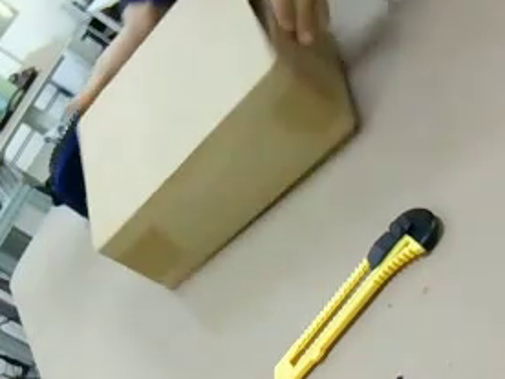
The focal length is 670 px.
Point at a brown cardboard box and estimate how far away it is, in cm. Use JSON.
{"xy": [224, 110], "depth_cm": 50.3}
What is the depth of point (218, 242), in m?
0.581
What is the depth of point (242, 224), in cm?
57.0
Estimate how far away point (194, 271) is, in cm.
60.8
